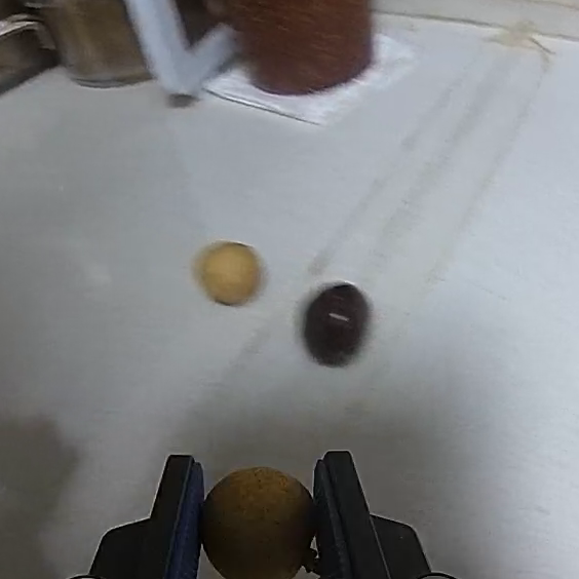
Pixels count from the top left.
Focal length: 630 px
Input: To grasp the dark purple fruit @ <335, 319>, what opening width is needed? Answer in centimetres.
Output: I'd put it at 2.2 centimetres.
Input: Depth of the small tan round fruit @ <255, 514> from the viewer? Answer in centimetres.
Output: 10.9 centimetres, roughly.
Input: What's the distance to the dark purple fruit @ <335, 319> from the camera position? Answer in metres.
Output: The depth is 0.216 metres.
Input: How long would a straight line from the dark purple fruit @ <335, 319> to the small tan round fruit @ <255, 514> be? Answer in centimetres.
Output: Just about 11.5 centimetres.
